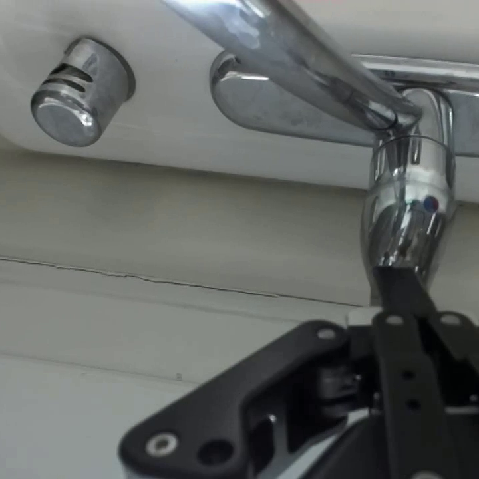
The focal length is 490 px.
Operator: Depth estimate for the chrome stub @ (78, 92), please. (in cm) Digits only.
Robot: 28.5
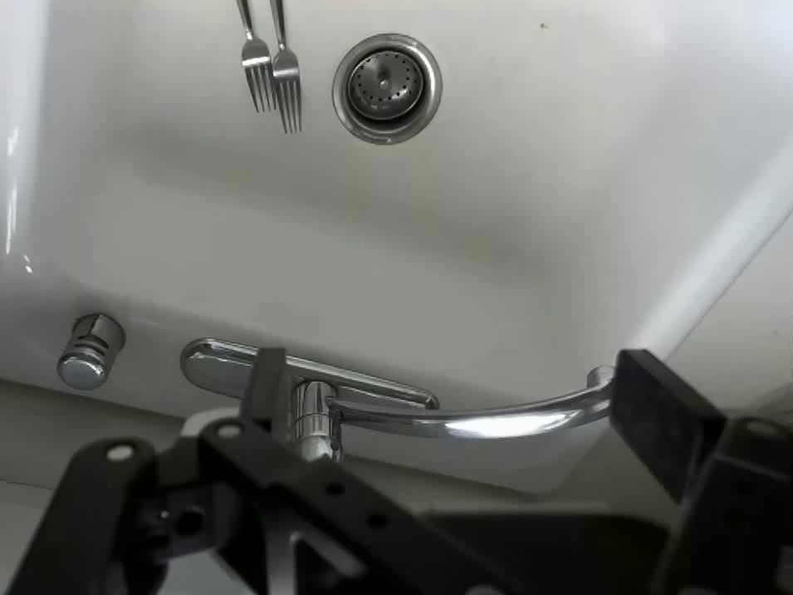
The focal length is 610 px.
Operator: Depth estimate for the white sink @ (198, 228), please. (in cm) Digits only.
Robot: 65.5
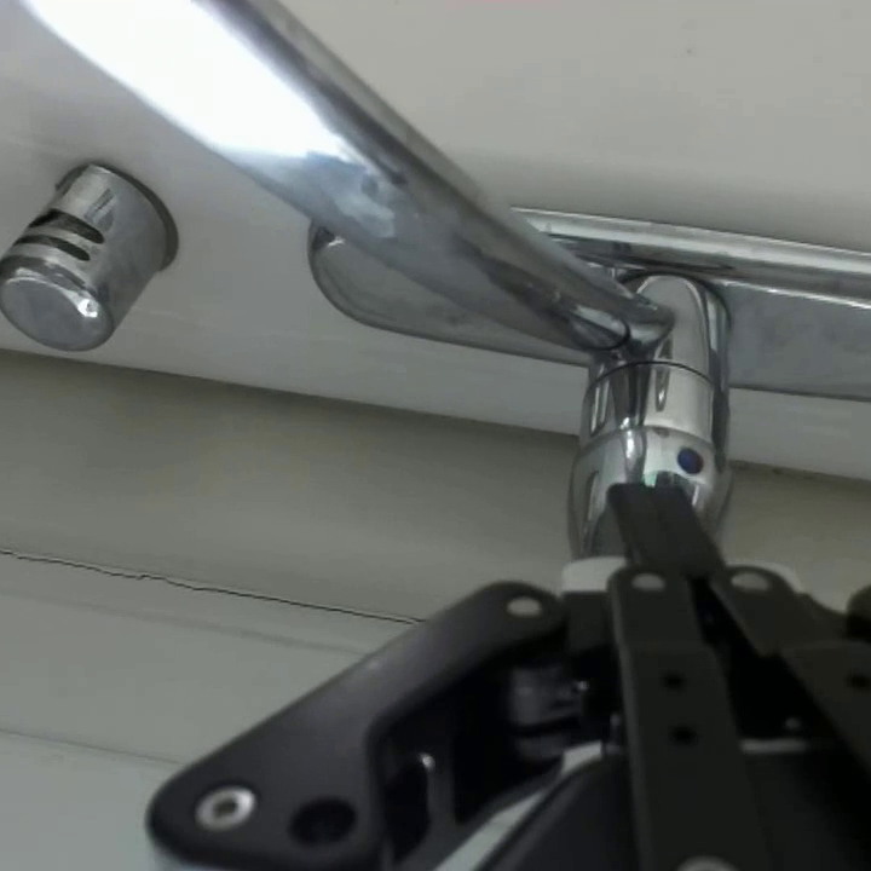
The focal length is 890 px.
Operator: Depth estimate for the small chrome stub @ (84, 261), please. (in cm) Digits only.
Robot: 29.7
